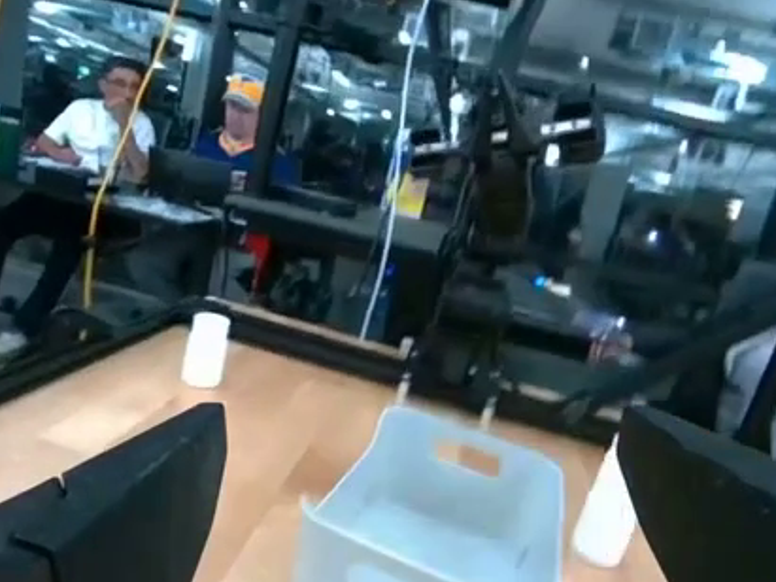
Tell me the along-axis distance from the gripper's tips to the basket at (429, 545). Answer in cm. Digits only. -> 27.7
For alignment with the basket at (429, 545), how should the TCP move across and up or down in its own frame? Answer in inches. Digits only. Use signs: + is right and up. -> +1.8, -10.1
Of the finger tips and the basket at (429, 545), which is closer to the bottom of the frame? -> the basket at (429, 545)
